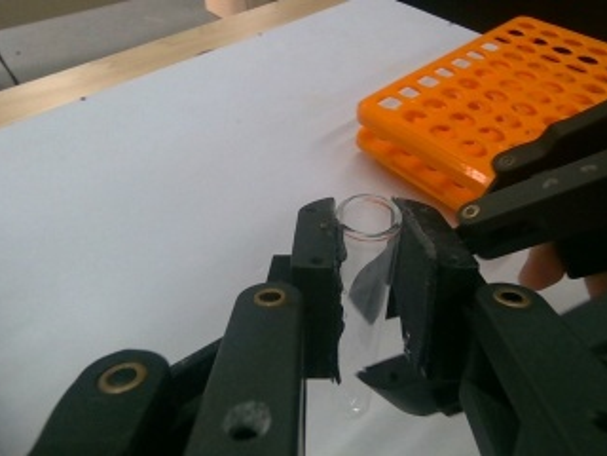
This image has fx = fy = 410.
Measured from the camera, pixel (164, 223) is 27 cm away.
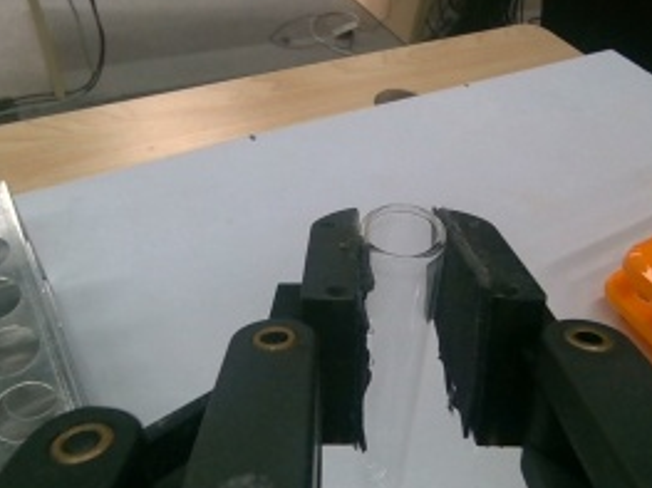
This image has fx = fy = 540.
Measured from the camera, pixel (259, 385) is 6 cm away.
